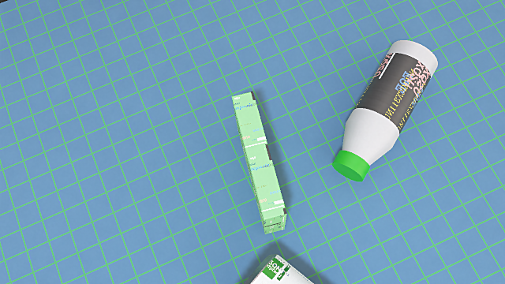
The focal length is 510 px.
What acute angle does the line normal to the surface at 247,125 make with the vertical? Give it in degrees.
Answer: 0
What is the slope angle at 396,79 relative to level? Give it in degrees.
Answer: 8
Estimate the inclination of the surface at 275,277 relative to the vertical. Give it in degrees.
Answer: 56
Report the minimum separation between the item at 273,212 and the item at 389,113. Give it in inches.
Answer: 2.1
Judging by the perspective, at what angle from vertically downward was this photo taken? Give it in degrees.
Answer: 18
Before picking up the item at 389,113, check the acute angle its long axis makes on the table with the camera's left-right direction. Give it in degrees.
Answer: 58
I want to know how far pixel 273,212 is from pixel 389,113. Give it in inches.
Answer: 5.5
